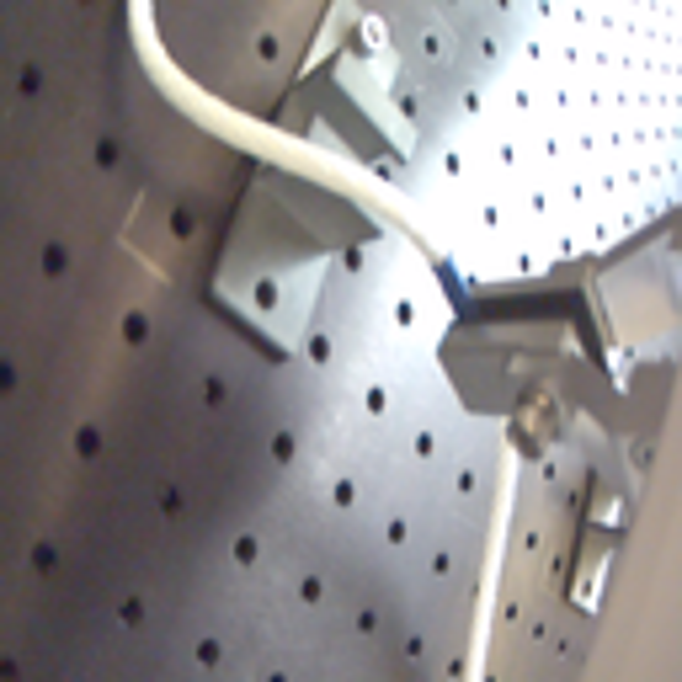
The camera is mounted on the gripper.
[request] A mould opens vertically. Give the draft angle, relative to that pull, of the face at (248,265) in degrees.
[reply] 88
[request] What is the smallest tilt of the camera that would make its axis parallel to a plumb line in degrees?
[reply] 35
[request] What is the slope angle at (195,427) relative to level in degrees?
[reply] 0
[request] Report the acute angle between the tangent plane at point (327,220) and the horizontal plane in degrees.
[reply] 89
